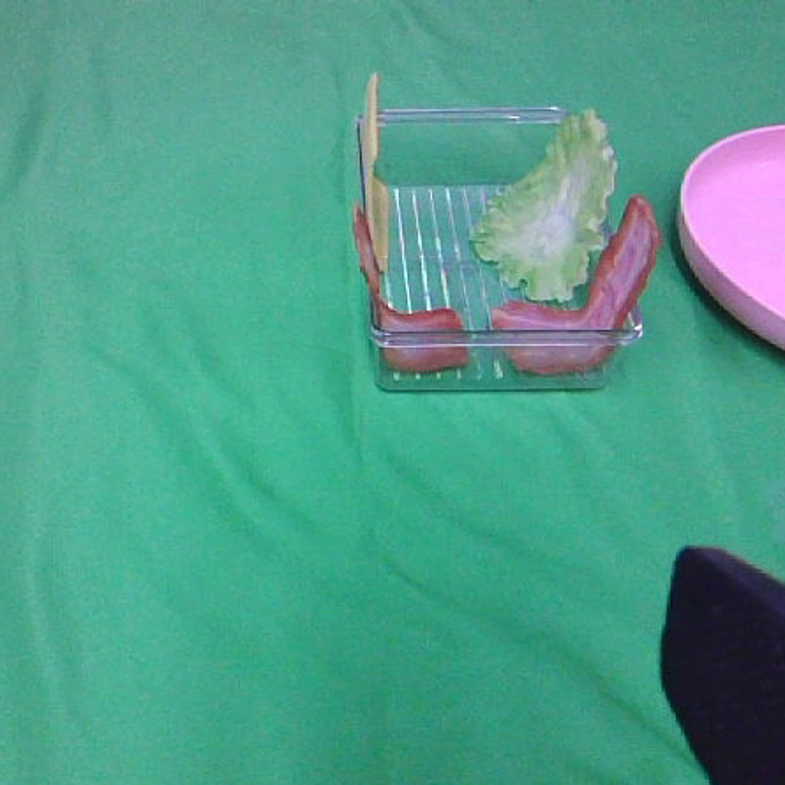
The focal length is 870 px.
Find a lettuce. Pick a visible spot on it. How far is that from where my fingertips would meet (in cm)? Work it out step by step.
Where the fingertips would meet: at (313, 613), depth ≈ 12.1 cm
Lettuce: at (538, 230), depth ≈ 52.6 cm
Ahead = object depth - fingertip depth = 52.6 - 12.1 = 40.5 cm
Right of the fingertips ≈ 13.5 cm
Down from the fingertips ≈ -12.5 cm
Straight-line distance = √(ahead² + right² + down²) = √(40.5² + 13.5² + (-12.5)²) = 44.5 cm
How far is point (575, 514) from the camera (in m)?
0.414
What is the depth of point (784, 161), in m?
0.567
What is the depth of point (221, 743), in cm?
34.6
